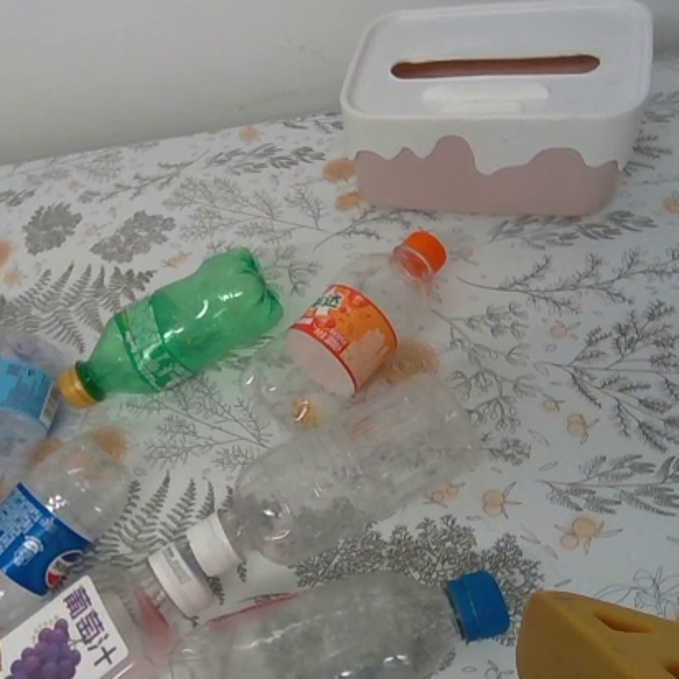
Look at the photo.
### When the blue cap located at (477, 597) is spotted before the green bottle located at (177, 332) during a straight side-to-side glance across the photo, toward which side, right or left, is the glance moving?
left

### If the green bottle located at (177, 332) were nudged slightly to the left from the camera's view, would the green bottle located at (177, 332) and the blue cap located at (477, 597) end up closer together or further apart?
further apart

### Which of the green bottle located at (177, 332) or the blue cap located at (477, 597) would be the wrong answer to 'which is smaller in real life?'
the green bottle

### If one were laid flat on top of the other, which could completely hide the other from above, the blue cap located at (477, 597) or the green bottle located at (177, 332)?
the green bottle

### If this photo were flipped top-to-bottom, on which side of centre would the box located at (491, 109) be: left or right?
right

